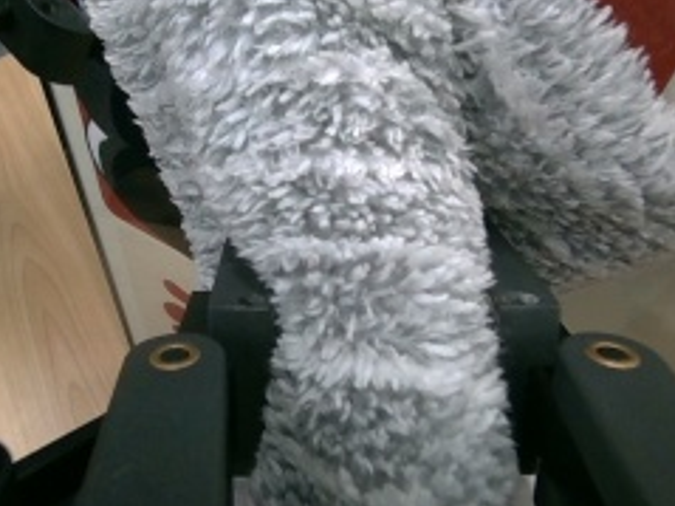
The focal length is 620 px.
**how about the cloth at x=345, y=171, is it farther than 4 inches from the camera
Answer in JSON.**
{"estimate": false}

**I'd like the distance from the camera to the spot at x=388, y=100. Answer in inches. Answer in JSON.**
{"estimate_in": 3}

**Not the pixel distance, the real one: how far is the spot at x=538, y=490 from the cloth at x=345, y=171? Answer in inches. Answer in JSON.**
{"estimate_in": 2}

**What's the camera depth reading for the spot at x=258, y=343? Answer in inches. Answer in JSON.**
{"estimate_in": 3}

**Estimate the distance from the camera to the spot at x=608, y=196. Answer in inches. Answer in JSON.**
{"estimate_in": 3}

